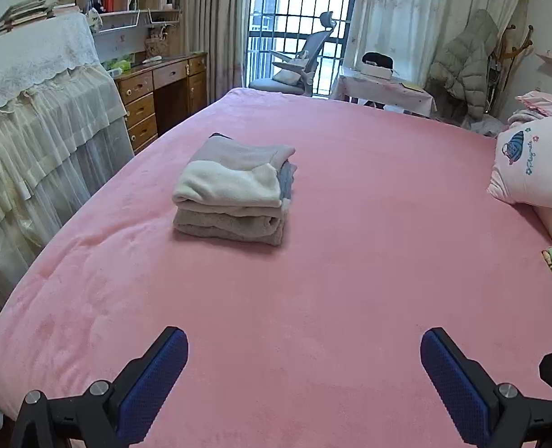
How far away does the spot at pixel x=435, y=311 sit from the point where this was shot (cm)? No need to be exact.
43 cm
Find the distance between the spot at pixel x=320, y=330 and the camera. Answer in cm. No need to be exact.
41 cm
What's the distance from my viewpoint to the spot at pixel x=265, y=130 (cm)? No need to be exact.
100 cm
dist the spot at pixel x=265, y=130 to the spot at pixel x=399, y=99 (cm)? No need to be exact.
117 cm
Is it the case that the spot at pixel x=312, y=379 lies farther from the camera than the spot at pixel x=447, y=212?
no
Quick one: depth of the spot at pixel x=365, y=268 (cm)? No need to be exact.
51 cm
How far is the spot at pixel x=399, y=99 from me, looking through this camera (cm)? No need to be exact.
161 cm
